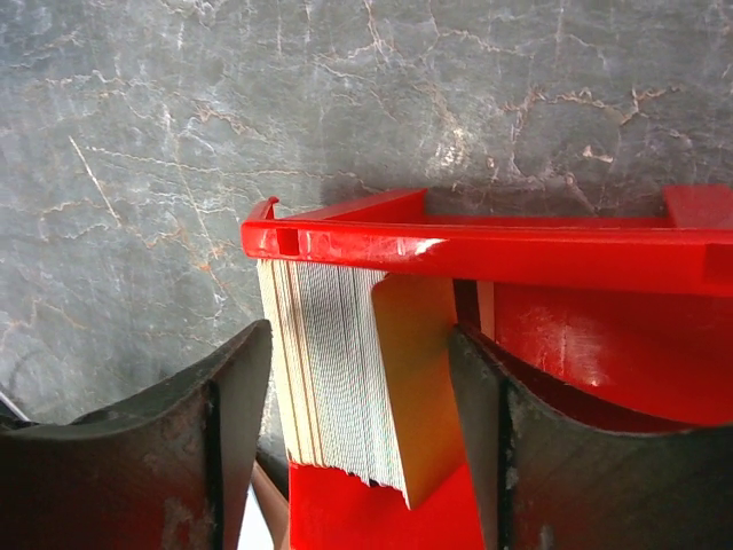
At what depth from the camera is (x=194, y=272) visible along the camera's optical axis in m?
0.263

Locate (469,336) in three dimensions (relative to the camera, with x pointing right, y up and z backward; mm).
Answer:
(30, -17, -127)

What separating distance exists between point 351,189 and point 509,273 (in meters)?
0.116

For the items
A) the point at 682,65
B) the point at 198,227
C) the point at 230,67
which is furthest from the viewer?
the point at 198,227

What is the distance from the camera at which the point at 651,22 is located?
127mm

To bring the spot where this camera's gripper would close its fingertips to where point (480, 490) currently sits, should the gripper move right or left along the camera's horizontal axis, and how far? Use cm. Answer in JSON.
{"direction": "right", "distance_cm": 3.2}

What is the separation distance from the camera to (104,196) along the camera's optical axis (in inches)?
11.38

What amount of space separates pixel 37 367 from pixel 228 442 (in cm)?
43.4

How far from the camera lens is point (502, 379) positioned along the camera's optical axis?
0.311 feet

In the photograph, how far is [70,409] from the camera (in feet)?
1.360

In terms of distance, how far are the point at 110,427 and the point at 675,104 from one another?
161mm

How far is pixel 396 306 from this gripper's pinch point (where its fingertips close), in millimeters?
23

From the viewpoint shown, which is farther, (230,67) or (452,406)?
(230,67)

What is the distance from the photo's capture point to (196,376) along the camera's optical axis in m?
0.097

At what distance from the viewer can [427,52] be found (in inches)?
6.33

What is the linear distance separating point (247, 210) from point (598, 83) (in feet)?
0.528

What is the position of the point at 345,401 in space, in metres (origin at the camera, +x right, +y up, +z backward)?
(-0.006, -0.041, -0.149)

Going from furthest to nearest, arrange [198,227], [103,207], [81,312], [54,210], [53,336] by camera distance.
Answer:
1. [53,336]
2. [81,312]
3. [54,210]
4. [103,207]
5. [198,227]

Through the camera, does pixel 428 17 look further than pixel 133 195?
No

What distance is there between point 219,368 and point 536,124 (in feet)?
0.410

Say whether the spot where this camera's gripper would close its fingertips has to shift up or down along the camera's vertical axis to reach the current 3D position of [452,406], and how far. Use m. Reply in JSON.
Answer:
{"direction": "down", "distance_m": 0.027}

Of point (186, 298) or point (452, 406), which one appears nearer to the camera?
point (452, 406)

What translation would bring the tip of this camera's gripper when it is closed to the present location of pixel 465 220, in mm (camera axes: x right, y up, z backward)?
(40, 38, -18)

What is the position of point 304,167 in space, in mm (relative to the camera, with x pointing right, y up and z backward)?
(-27, 49, -202)

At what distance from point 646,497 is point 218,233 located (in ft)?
0.746

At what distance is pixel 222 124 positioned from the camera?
0.721 feet

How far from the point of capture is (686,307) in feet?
0.451
